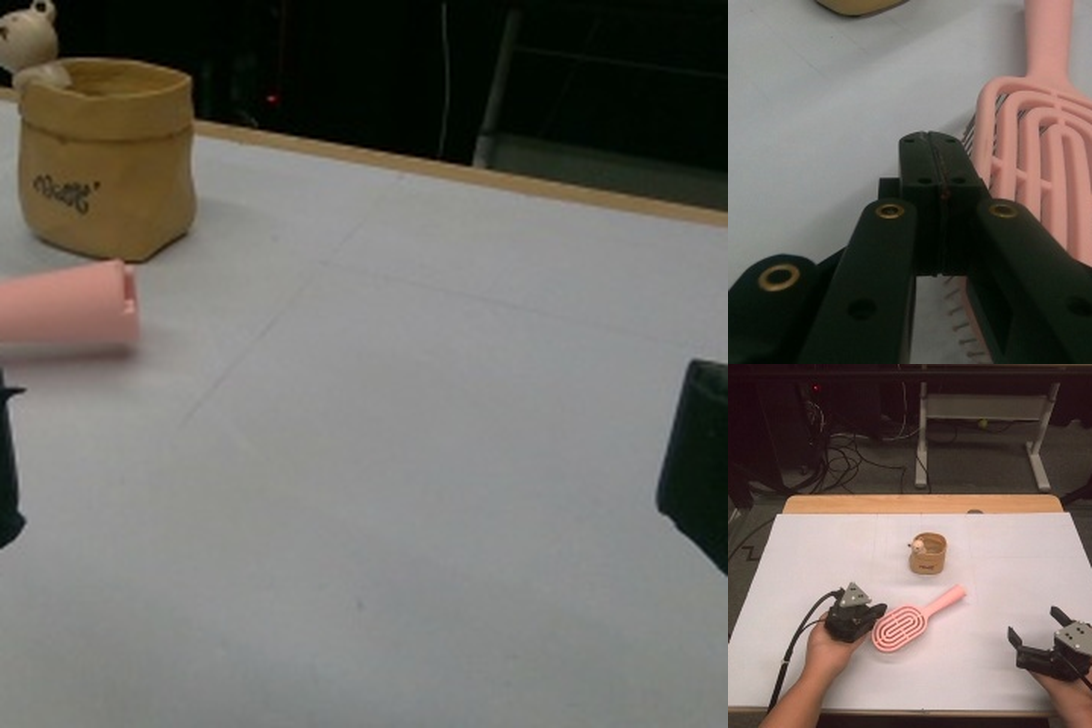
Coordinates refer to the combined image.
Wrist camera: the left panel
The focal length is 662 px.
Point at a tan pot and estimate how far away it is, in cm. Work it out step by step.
Position in the image: (101, 162)
Edge pixels: (18, 163), (188, 157)
Span in the image = √((188 − 18)² + (163 − 157)²) = 170 px
Actual span ≈ 7.8 cm
Distance from the camera = focal length × actual span ÷ span in the image = 662 × 7.8 ÷ 170 = 30.4 cm
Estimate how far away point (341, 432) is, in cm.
21.9
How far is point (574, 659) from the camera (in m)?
0.15
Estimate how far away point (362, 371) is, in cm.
24.7
